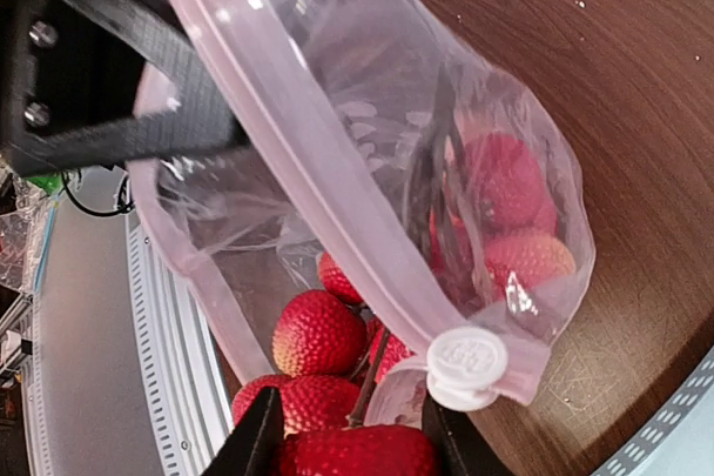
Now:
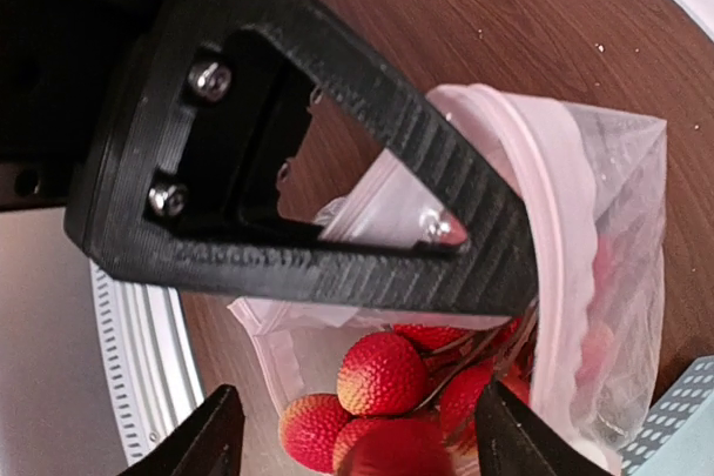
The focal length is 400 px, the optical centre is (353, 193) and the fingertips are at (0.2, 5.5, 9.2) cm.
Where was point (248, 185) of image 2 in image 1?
[104, 107]
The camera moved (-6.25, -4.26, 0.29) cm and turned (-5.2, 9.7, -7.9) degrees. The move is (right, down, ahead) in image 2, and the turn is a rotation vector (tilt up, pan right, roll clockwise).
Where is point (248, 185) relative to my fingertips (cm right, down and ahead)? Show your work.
Match in image 1: (104, 107)
Lens distortion: too large to triangulate
Depth ≈ 8.1 cm
Right of the camera = (x - centre x) · depth / focal length = (248 - 353) · 8.1 / 400 = -2.1 cm
Down from the camera = (y - centre y) · depth / focal length = (185 - 193) · 8.1 / 400 = -0.2 cm
From the fingertips = (right, down, depth) - fingertips = (-2.1, -0.2, 8.1) - (0.2, 5.5, 9.2) = (-2.3, -5.7, -1.1) cm
Between the fingers? no
